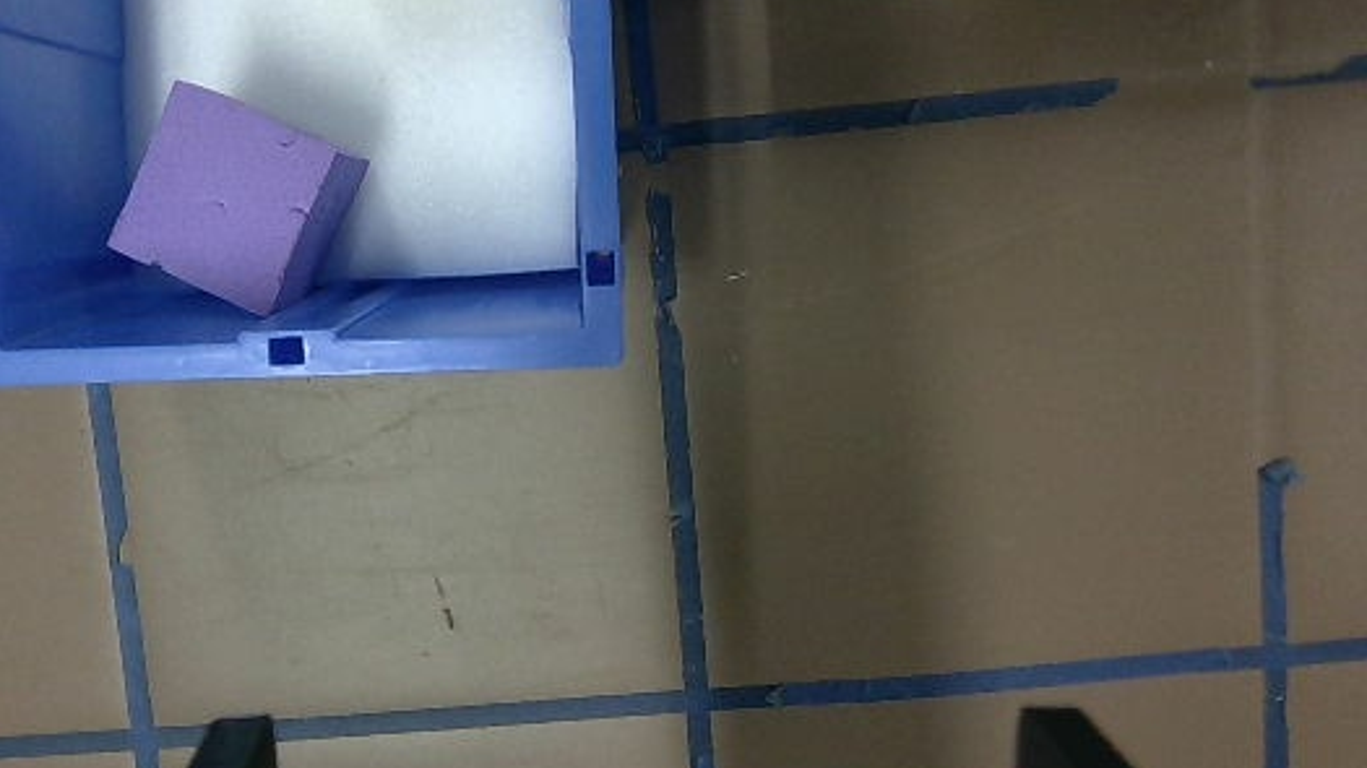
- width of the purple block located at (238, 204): 3 in
